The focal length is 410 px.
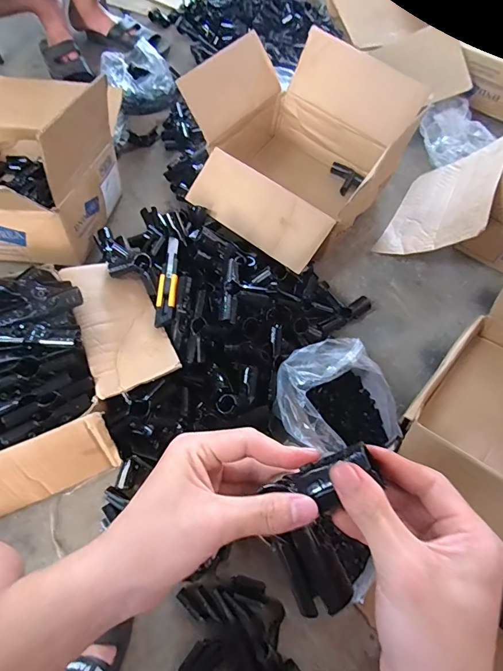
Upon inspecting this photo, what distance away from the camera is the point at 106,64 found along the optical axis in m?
1.130

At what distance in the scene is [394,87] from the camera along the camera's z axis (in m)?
0.954

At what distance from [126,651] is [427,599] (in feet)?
1.936

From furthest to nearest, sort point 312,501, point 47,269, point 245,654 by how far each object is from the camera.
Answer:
point 47,269
point 245,654
point 312,501

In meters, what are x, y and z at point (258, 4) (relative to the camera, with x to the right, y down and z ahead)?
(0.023, -1.078, 1.330)

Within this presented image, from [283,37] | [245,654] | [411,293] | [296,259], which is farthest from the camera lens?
[283,37]

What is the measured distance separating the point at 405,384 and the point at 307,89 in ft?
2.462

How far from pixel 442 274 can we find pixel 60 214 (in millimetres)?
844

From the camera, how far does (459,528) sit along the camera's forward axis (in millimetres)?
231

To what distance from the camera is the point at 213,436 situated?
26.9 cm

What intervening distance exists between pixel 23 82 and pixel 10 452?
850 mm

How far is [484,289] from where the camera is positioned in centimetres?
94.8

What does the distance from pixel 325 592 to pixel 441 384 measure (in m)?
0.588

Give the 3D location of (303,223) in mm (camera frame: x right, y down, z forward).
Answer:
(108, -232, 850)

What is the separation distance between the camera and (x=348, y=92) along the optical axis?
99.2cm

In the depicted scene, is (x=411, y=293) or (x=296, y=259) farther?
(x=411, y=293)

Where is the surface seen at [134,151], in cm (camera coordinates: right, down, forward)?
(-31.5, -49.3, 109.4)

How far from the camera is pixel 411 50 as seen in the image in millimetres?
1177

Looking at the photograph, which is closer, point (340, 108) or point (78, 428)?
point (78, 428)

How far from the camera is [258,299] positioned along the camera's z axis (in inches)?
28.46

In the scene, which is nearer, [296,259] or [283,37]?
[296,259]

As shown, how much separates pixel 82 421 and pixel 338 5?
1.657 metres

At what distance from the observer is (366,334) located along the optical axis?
0.880 m
